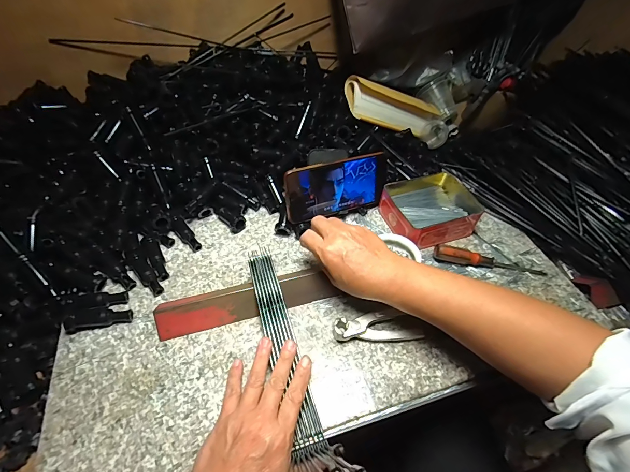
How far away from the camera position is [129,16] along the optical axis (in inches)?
20.78

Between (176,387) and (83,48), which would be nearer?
(176,387)

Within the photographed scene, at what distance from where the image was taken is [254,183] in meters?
0.529

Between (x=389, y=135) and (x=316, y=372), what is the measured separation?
1.443 feet

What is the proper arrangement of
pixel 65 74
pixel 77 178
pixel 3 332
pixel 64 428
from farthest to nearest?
1. pixel 65 74
2. pixel 77 178
3. pixel 3 332
4. pixel 64 428

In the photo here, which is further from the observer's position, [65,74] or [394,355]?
[65,74]

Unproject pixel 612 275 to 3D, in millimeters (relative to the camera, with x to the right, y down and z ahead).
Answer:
(399, 53, 440)

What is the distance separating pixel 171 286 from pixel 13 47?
47.1cm

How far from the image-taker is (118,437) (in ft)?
1.011

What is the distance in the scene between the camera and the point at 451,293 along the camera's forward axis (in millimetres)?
319

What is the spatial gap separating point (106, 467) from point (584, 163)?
71.4 cm

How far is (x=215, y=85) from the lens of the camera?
524 mm

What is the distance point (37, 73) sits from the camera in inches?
21.07

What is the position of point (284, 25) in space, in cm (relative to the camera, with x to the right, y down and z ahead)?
(-5.5, -37.4, 58.4)

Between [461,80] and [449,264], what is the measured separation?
0.433 meters

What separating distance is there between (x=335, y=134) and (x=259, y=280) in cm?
28.2

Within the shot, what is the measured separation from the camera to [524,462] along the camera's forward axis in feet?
2.580

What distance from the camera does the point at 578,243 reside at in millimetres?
465

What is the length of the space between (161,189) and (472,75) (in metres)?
0.623

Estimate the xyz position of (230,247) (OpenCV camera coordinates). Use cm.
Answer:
(-12.1, 1.7, 46.7)

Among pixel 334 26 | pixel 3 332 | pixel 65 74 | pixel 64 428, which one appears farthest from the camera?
pixel 334 26

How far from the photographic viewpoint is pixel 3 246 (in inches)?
15.75

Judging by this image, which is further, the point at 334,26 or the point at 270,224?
the point at 334,26
